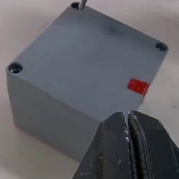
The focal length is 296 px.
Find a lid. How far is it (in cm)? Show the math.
Pixel: (90, 49)
Edges: (40, 35), (147, 90)
Size in the image = sqrt((147 - 40)^2 + (90 - 35)^2) = 120 px
Actual size: about 6.9 cm
Depth = focal length * actual size / size in the image = 296 * 6.9 / 120 = 17.0 cm
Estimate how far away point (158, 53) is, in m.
0.18
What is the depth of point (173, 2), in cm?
30.9
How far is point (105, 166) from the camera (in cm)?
6.7
